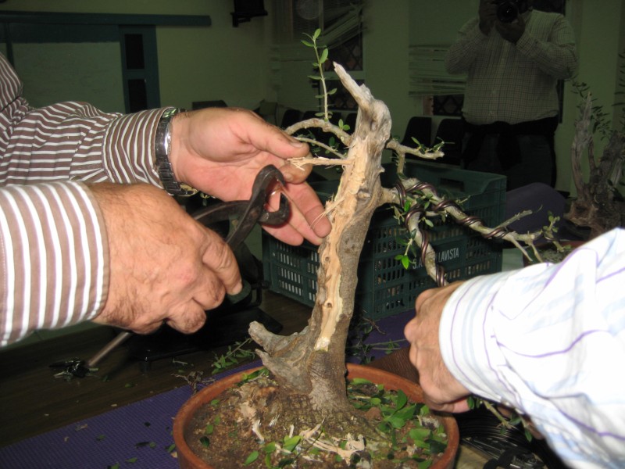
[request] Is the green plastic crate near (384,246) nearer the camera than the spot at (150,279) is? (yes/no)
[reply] No.
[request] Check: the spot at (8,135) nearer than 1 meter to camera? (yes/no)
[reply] No.
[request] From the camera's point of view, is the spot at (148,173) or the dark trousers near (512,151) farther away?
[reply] I think the dark trousers near (512,151).
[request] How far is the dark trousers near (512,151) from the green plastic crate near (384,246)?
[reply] About 1.25 meters, straight-line.
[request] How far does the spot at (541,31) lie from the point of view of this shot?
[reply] It's about 3.02 meters away.
